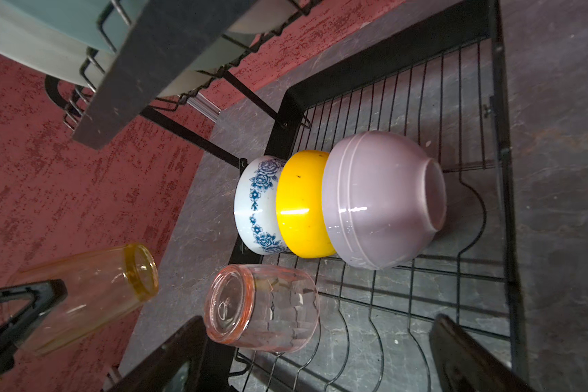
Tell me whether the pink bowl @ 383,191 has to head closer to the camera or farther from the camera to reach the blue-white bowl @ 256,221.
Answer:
farther
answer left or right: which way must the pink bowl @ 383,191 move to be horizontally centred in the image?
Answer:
left
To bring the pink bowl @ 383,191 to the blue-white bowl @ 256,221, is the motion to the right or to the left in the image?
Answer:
left
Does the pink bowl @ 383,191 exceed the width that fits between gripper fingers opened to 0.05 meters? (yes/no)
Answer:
yes
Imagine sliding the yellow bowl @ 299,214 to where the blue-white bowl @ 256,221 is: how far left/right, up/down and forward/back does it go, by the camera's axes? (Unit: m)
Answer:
left by 0.048 meters, then down by 0.009 meters, then forward by 0.037 meters
